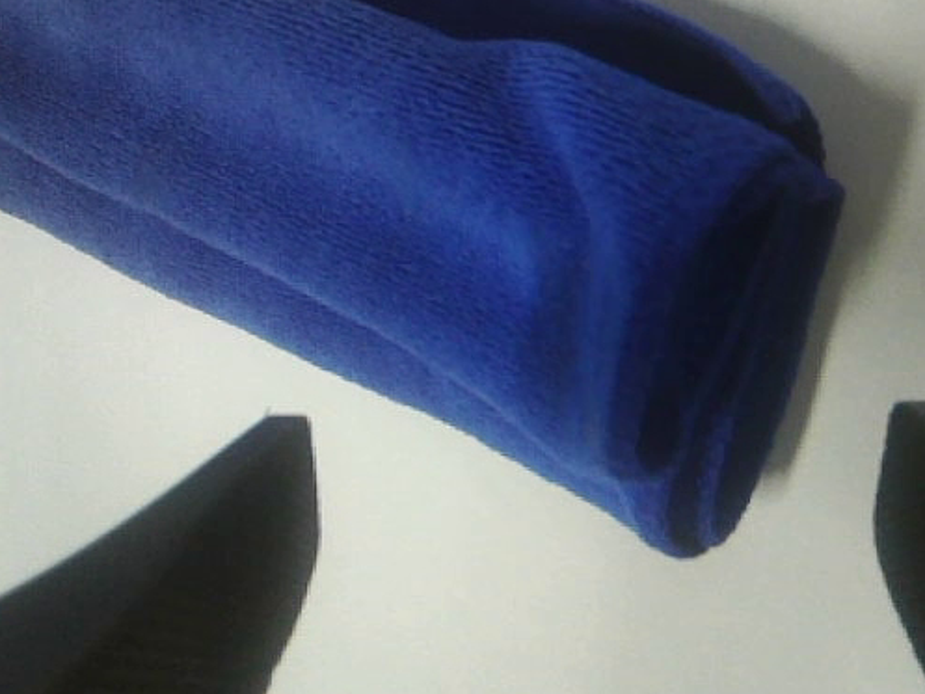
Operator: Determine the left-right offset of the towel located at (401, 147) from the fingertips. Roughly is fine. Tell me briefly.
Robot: 28 millimeters to the left or so.
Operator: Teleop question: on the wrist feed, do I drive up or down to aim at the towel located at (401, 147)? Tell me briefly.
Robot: Up, in the image.
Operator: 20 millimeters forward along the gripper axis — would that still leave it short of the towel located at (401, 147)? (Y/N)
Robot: Y
